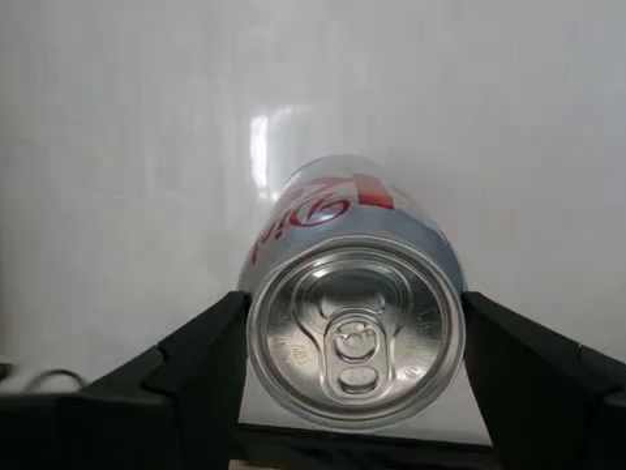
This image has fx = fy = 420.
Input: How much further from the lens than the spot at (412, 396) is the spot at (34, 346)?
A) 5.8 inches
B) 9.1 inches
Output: B
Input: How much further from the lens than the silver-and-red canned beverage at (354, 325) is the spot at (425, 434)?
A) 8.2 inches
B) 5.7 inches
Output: A
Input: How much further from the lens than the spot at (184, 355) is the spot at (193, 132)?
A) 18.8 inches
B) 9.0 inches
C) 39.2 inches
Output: B
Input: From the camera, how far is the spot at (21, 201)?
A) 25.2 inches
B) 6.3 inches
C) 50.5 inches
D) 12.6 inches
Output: D
